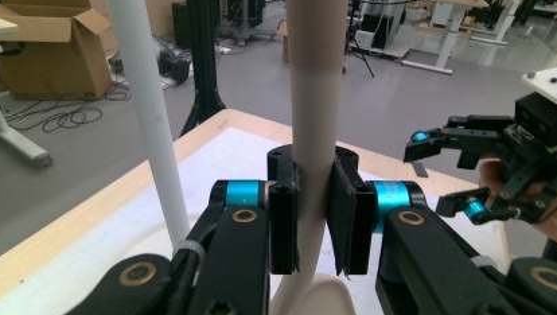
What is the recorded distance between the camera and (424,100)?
2.415m

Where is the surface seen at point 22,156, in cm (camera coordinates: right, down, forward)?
(-128.0, -0.3, 146.0)

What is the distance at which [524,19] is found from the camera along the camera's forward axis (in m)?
4.205

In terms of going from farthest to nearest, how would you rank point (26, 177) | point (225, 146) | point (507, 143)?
point (26, 177) > point (225, 146) > point (507, 143)

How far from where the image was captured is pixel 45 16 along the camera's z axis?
5.657 ft

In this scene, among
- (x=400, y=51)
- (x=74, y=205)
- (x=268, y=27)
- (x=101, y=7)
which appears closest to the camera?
(x=74, y=205)

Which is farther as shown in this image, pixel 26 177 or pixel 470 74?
pixel 470 74

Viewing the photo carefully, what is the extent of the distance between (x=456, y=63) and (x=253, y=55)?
234.2 cm

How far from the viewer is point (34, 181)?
1333 mm

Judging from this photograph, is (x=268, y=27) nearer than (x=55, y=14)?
No

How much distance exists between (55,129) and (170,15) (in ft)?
5.882

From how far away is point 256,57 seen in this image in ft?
9.669

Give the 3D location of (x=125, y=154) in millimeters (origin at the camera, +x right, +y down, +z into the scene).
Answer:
(-805, -18, 1544)

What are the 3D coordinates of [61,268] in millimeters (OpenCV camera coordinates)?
(-250, 128, 336)

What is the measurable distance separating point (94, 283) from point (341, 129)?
1.745m

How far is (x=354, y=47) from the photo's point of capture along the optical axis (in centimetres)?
330.8

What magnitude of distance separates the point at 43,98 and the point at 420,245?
2484 millimetres

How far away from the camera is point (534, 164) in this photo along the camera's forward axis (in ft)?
0.776

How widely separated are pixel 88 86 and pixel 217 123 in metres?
1.732

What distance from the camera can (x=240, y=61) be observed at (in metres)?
2.813

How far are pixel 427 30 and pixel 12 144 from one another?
4.898 m

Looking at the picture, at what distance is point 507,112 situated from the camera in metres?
2.365

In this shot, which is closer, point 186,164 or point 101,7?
point 186,164
